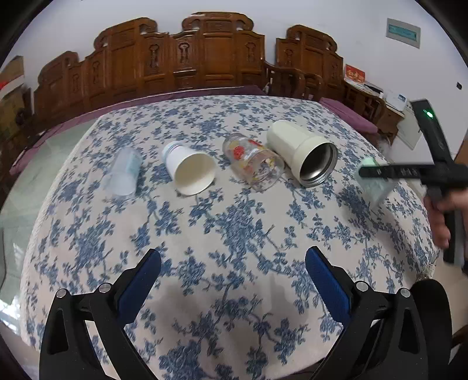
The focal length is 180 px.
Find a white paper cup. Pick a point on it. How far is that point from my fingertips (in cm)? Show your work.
Where the fingertips would meet: at (233, 245), depth ≈ 13.1 cm
White paper cup: at (192, 169), depth ≈ 25.7 cm
Forward = object depth − fingertip depth = 25.7 − 13.1 = 12.6 cm
Right of the fingertips ≈ -6.0 cm
Down from the fingertips ≈ -7.7 cm
Straight-line distance = √(forward² + right² + down²) = √(12.6² + (-6.0)² + (-7.7)²) = 15.9 cm
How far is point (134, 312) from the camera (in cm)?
6.8
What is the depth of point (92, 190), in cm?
27.2
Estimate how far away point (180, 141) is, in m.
0.39
